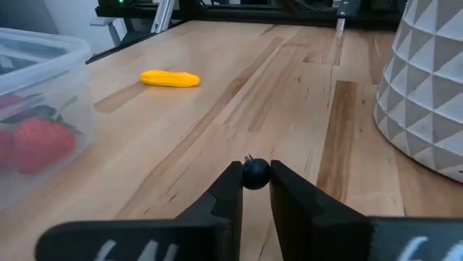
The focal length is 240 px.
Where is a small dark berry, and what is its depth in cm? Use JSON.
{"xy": [255, 174], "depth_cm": 10.0}
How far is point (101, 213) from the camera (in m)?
0.127
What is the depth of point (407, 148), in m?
0.145
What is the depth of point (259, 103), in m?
0.214
